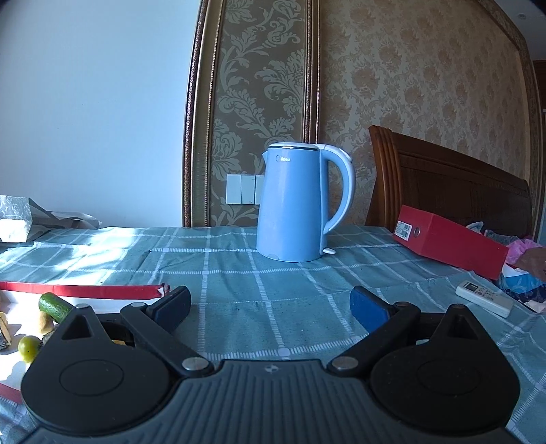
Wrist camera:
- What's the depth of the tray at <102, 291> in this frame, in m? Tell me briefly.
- The camera is separated from the tray at <102, 291> by 0.279 m.
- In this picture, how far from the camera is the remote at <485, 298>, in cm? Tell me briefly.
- The remote at <485, 298> has a depth from the camera of 31.3 cm.
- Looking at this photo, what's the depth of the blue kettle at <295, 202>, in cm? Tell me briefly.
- Measured from the camera, the blue kettle at <295, 202> is 49.0 cm away.
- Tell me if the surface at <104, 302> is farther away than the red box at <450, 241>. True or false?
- false
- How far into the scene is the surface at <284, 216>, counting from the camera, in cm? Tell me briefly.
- The estimated depth of the surface at <284, 216> from the camera is 49.9 cm.
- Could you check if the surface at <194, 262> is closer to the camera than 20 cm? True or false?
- false
